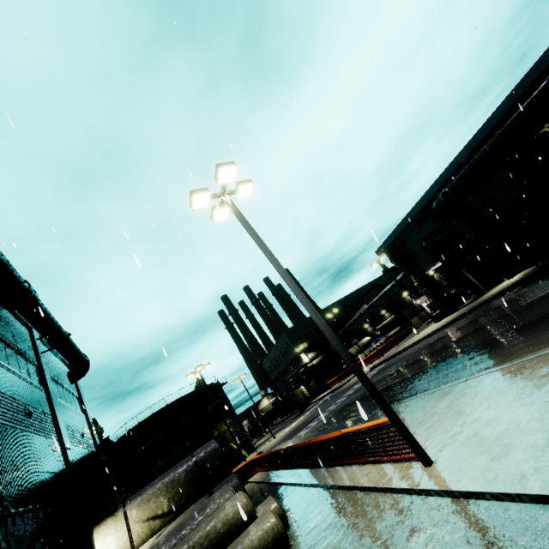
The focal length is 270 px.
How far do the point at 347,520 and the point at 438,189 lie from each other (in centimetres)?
2764

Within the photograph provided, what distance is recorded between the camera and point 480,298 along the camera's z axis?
85.0 ft

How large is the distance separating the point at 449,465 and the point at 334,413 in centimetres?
2095

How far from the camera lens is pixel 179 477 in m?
12.5

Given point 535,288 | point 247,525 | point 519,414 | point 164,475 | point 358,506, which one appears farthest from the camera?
point 535,288

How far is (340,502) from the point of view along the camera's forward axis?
26.3ft

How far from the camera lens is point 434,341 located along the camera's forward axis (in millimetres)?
23141

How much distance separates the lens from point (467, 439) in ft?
20.4

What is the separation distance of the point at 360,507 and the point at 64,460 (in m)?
14.8

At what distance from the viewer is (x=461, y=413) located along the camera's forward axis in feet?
24.8

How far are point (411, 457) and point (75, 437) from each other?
19.6 meters

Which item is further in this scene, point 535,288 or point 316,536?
point 535,288

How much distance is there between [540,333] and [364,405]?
475 inches

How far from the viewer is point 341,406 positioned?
2548cm

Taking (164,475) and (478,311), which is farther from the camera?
(478,311)

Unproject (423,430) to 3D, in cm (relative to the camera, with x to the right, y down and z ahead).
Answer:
(447, 467, 824)

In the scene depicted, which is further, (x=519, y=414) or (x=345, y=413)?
(x=345, y=413)

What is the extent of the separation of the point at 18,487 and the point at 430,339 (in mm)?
28858

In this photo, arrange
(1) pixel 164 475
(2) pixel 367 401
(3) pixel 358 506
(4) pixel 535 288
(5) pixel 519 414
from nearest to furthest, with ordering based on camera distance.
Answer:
1. (5) pixel 519 414
2. (3) pixel 358 506
3. (1) pixel 164 475
4. (4) pixel 535 288
5. (2) pixel 367 401

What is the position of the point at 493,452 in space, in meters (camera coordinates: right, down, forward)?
(4.19, 3.40, 5.25)

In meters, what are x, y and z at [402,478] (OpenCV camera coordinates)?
(3.08, 4.89, 6.59)

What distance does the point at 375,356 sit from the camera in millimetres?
42594

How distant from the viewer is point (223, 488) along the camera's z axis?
34.2 feet
